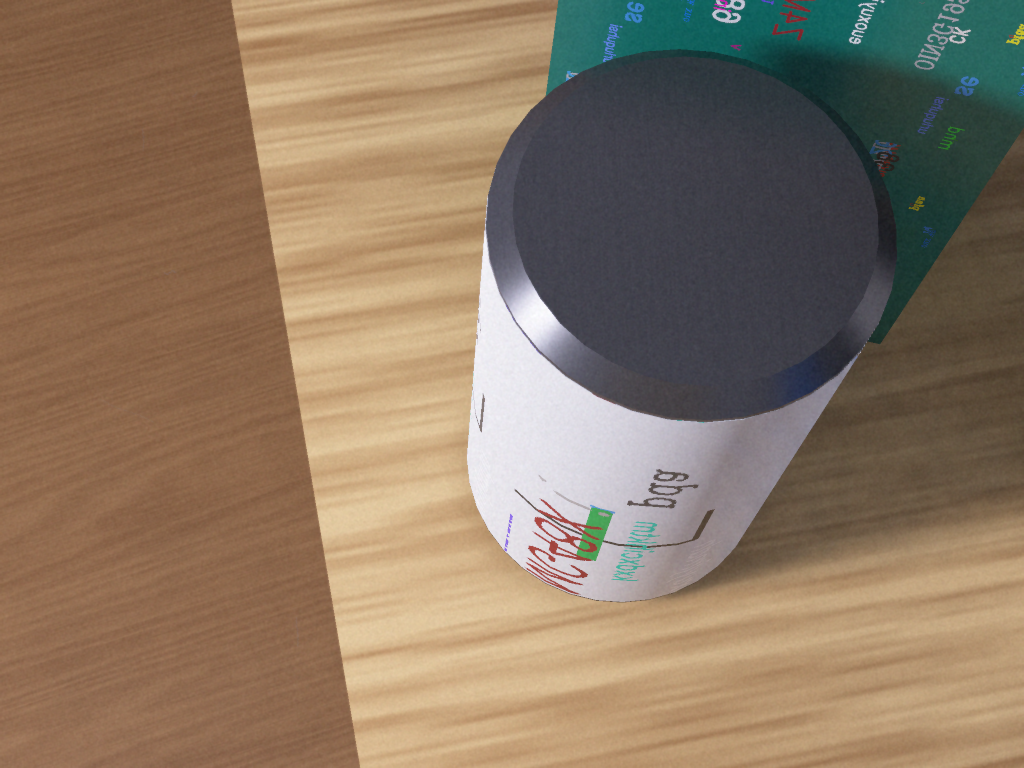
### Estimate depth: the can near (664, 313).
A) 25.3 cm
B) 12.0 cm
A) 25.3 cm

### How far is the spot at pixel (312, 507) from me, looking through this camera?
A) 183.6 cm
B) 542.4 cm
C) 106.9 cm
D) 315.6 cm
C) 106.9 cm

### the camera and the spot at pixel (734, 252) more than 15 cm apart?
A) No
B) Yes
B) Yes

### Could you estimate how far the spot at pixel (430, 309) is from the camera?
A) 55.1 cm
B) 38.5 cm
B) 38.5 cm

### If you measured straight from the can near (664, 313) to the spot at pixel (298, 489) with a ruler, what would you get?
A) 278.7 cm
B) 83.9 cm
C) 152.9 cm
B) 83.9 cm

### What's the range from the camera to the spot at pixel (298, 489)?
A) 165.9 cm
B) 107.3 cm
B) 107.3 cm

